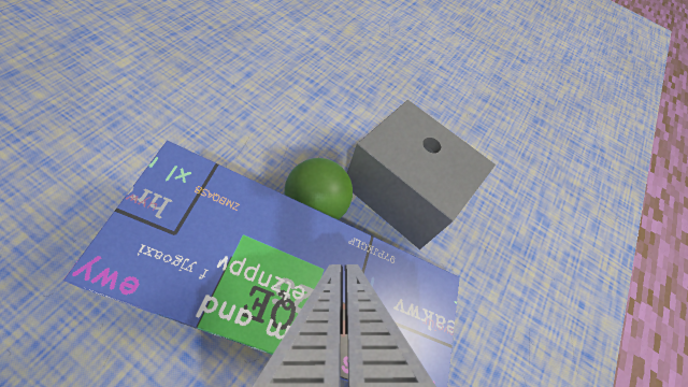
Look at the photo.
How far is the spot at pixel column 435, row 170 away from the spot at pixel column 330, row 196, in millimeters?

67 mm.

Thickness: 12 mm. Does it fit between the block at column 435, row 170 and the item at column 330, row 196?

No.

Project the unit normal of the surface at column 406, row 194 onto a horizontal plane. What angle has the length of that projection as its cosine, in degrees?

0 deg.

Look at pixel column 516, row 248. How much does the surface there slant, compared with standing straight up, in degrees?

90 deg.

